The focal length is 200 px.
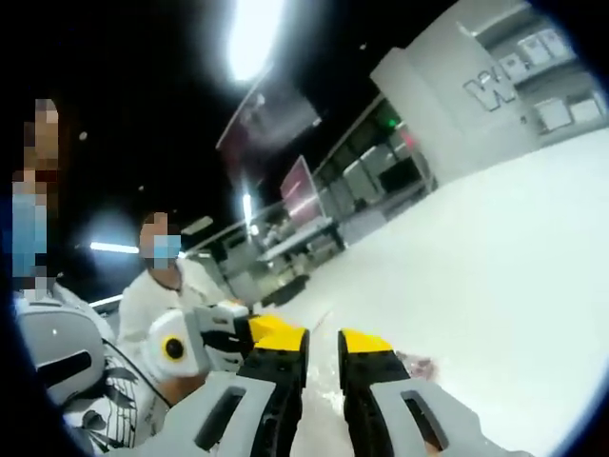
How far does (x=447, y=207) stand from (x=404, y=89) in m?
2.568

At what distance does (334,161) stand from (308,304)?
4.813 meters

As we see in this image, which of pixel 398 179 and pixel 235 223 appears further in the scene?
pixel 235 223

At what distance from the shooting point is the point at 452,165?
2096 millimetres

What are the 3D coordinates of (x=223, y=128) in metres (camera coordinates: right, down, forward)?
(-1.409, -1.598, 2.418)

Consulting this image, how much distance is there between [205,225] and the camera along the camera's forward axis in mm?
4502

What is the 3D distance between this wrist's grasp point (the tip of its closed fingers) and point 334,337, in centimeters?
14.2

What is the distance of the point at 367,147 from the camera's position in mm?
3848

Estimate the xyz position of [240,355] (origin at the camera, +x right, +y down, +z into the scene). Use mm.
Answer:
(-77, 117, 163)

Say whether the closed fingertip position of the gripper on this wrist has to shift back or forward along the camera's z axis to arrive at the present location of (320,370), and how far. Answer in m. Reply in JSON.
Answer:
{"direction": "forward", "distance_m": 0.061}

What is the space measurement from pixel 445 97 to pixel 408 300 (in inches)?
114.31

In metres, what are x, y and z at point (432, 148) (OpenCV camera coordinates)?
(1.531, -1.190, 2.215)

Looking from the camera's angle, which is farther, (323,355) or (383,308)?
(383,308)

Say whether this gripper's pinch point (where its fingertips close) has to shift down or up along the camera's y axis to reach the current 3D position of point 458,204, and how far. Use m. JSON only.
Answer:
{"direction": "up", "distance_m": 0.153}

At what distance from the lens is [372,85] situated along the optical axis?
2.742 m

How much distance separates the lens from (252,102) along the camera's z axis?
663mm

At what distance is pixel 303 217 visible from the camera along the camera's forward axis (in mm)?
832

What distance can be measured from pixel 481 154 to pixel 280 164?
2.497 metres

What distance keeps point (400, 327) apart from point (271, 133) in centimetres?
74.3

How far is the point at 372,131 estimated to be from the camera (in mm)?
3564

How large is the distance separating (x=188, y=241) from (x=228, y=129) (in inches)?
181.26

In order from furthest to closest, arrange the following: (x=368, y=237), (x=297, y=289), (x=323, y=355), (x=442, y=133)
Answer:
(x=442, y=133), (x=368, y=237), (x=297, y=289), (x=323, y=355)

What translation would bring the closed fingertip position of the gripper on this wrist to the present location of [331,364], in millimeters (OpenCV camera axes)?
(3, 88, 66)

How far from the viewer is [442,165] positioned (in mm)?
2225

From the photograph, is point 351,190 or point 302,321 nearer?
point 302,321

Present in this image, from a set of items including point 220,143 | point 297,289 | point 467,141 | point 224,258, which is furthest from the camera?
point 224,258

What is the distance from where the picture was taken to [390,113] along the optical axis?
3.024m
